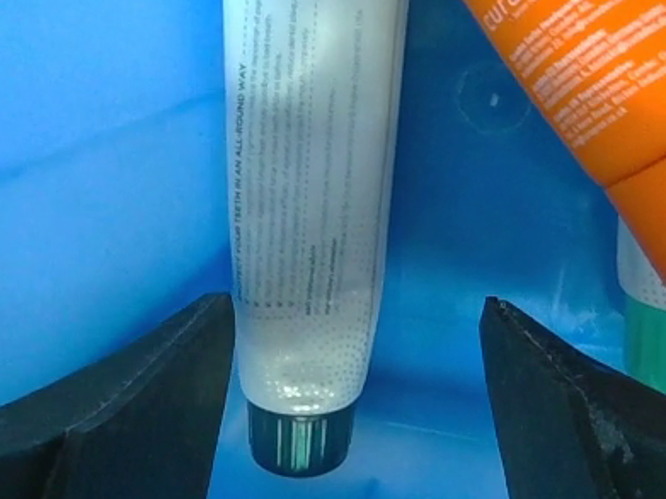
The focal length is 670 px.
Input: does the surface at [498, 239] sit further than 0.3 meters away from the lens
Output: no
